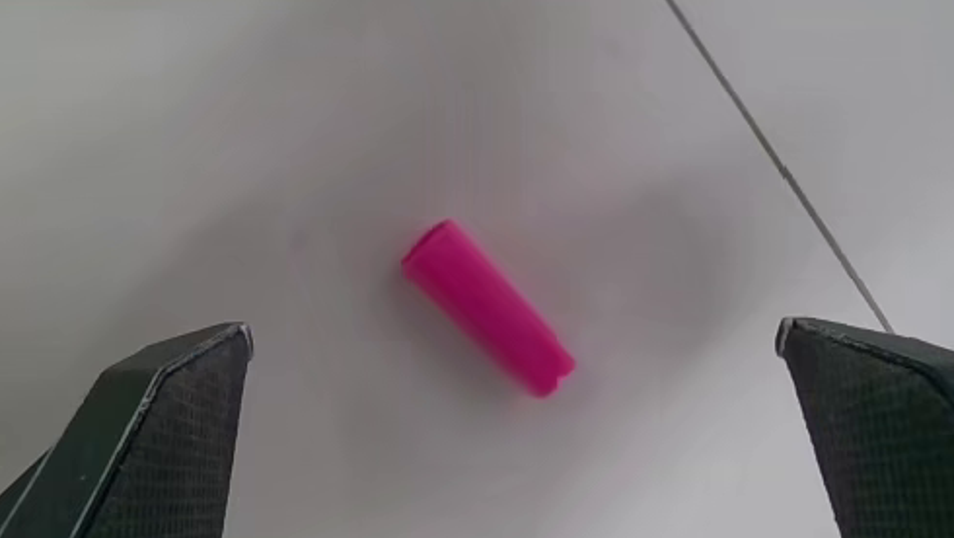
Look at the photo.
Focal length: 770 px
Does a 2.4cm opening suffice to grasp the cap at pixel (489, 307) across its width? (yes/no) Yes
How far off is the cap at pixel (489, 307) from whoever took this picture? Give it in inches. 5.2
